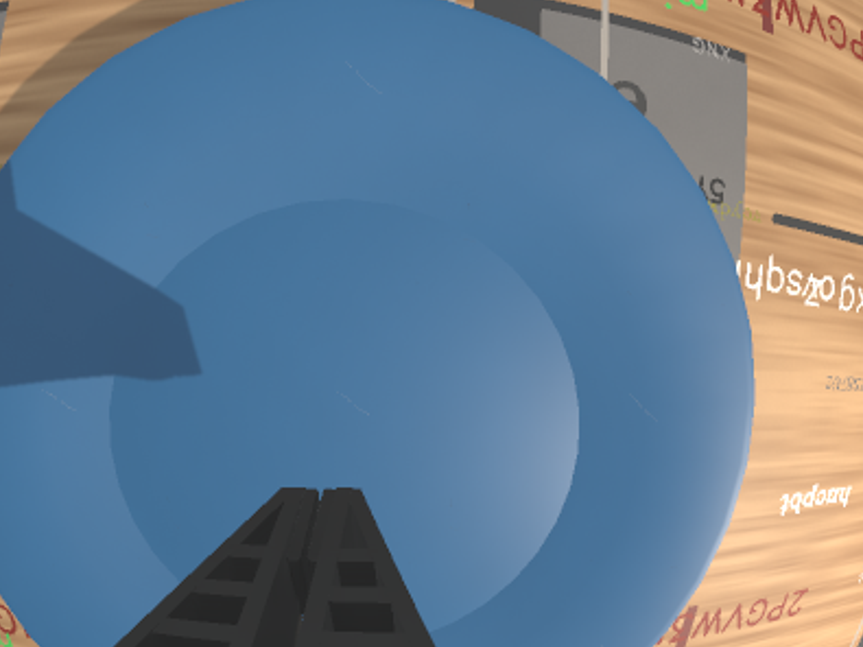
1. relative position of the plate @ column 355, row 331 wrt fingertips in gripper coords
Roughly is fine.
right: 0 centimeters, up: 2 centimeters and forward: 5 centimeters
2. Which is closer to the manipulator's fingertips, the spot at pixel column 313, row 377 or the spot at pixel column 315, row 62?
the spot at pixel column 313, row 377
